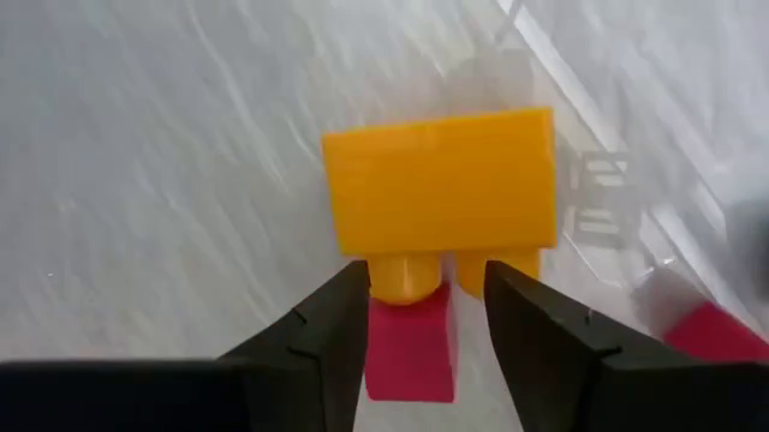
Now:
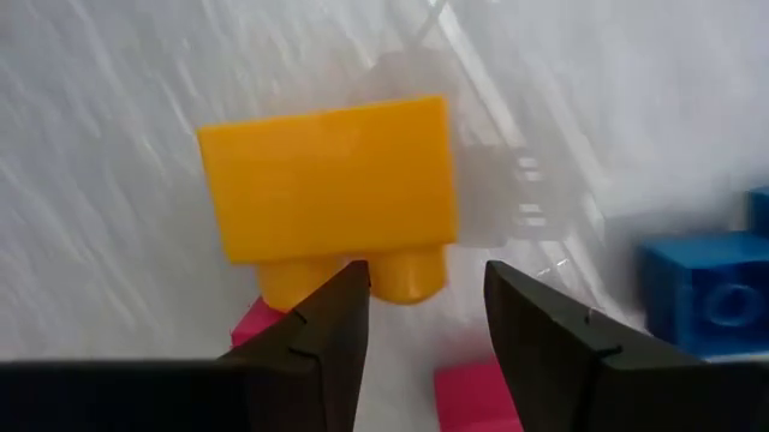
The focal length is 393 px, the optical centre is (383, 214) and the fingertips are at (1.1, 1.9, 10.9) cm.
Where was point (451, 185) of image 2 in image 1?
[549, 188]
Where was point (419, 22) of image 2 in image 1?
[495, 27]
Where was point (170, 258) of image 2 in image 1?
[290, 256]
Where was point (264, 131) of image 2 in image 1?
[376, 141]
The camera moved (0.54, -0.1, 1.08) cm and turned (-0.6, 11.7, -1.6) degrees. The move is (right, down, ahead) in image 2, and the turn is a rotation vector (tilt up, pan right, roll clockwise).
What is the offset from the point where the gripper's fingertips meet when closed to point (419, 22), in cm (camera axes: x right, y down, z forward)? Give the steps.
In image 1: (495, 27)
Lens distortion: small
Corrected for the turn = (495, 27) rotated by (0.6, -11.7, 1.6) degrees = (417, 31)
Disparity in y = 31 - 22 = 9 px, too small to triangulate
Depth ≈ 11.9 cm
Right of the camera = (x - centre x) * depth / focal length = (419 - 383) * 11.9 / 393 = 1.1 cm
Down from the camera = (y - centre y) * depth / focal length = (22 - 214) * 11.9 / 393 = -5.8 cm
From the fingertips = (right, down, depth) - fingertips = (1.1, -5.8, 11.9) - (1.1, 1.9, 10.9) = (0.0, -7.7, 1.0) cm
If I closed now, would that point be between the fingertips? no
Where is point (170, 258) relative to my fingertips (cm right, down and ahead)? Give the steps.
In image 1: (290, 256)
Lens distortion: small, but the parallax is too slight for a reliable depth
Depth ≈ 14.4 cm
Right of the camera = (x - centre x) * depth / focal length = (170 - 383) * 14.4 / 393 = -7.8 cm
Down from the camera = (y - centre y) * depth / focal length = (258 - 214) * 14.4 / 393 = 1.6 cm
From the fingertips = (right, down, depth) - fingertips = (-7.8, 1.6, 14.4) - (1.1, 1.9, 10.9) = (-8.9, -0.3, 3.5) cm
If I closed now, would that point be between the fingertips? no
